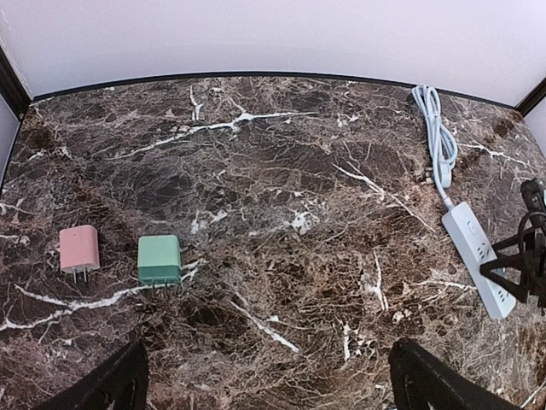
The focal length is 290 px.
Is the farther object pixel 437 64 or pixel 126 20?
pixel 437 64

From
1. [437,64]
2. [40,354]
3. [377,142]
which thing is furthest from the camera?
[437,64]

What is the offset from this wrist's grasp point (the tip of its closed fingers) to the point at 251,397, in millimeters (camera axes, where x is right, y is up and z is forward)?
(-17, -133, 152)

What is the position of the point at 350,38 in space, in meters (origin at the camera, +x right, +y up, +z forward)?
(0.136, 0.270, 0.405)

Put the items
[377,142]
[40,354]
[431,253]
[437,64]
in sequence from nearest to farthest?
[40,354] < [431,253] < [377,142] < [437,64]

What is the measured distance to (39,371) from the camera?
0.214 meters

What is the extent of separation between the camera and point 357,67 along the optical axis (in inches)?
18.36

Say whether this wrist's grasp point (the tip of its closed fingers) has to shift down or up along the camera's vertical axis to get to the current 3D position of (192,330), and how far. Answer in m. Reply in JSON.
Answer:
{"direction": "down", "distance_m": 0.068}

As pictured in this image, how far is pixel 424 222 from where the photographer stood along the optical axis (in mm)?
356

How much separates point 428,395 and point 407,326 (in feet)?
0.873

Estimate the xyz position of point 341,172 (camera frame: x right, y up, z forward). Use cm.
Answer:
(9.8, 4.4, 36.8)

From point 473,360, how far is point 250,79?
0.515m

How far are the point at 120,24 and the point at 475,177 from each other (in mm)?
604

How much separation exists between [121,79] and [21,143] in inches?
7.42

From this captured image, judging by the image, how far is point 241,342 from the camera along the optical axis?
0.267m

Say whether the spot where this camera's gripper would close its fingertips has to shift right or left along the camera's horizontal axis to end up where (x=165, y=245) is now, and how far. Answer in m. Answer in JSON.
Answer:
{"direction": "left", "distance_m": 0.099}

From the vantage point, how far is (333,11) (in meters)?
0.358

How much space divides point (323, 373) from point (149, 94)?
1.382 ft

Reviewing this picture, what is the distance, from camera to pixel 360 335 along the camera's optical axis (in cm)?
28.4

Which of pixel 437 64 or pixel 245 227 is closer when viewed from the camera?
pixel 245 227

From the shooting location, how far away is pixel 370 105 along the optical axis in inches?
17.10

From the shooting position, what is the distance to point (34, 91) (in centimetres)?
36.7

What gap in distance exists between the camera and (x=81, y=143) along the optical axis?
0.334 metres

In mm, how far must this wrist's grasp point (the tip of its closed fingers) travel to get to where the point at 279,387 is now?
203

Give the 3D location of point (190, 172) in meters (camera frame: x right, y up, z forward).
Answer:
(-0.089, 0.040, 0.338)

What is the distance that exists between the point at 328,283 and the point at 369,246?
70 mm
